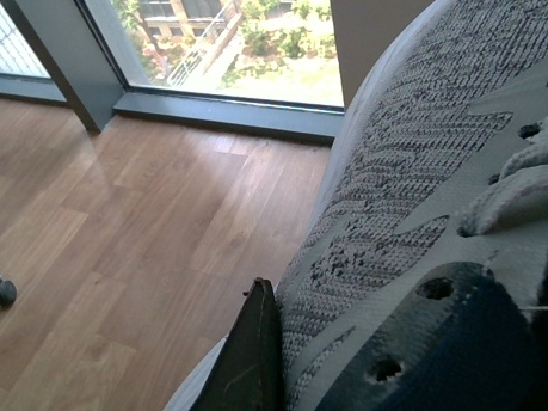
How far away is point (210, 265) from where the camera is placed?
3.283 feet

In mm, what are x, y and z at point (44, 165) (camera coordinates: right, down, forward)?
(-687, -119, 1371)

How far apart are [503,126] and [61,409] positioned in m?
0.97

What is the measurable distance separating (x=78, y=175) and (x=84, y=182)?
0.04 m

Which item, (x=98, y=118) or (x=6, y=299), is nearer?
(x=6, y=299)

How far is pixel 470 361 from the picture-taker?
5.9cm

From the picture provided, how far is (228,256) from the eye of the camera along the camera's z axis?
1.01m

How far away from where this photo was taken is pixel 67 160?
4.464ft

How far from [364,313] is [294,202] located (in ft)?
3.26

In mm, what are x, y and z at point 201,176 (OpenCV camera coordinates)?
(-185, -74, 1192)

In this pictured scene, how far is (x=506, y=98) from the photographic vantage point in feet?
0.33

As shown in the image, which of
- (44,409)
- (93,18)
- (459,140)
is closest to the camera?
(459,140)

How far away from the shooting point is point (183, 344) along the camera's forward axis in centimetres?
89.4

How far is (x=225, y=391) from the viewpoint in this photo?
0.07 m

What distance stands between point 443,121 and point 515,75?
0.02 metres

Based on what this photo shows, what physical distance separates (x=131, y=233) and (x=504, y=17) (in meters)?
1.07

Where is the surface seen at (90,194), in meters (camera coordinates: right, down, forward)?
(-0.492, -0.030, 1.239)

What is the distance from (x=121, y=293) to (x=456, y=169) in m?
1.00

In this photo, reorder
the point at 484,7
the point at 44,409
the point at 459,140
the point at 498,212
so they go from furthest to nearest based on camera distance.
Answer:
1. the point at 44,409
2. the point at 484,7
3. the point at 459,140
4. the point at 498,212

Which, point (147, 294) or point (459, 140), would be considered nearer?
point (459, 140)

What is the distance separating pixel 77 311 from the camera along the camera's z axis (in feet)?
3.26

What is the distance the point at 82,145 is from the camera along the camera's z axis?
1.40m
